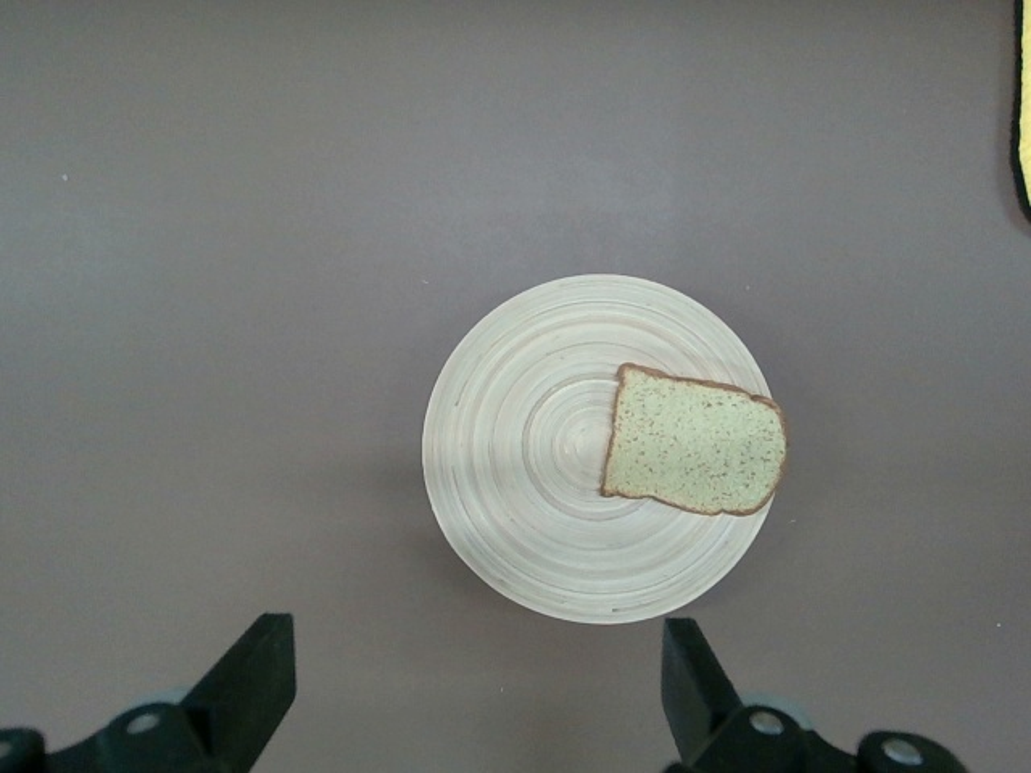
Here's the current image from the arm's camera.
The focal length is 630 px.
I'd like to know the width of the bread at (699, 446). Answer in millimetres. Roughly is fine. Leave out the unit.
139
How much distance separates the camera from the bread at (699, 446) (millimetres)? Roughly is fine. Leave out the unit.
510
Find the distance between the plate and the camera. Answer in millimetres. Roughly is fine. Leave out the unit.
548
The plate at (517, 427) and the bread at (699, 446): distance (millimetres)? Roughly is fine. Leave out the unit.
154
